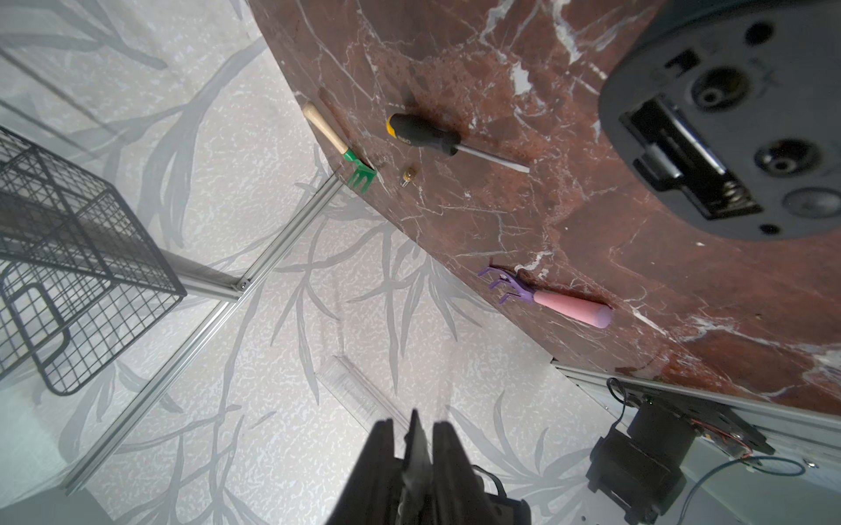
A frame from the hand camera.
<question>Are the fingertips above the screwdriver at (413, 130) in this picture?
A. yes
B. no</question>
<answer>B</answer>
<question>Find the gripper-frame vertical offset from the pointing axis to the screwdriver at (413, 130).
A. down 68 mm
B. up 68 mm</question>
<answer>B</answer>
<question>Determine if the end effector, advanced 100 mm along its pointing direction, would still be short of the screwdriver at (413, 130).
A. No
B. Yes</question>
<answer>B</answer>
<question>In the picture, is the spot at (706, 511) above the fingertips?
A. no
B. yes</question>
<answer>A</answer>
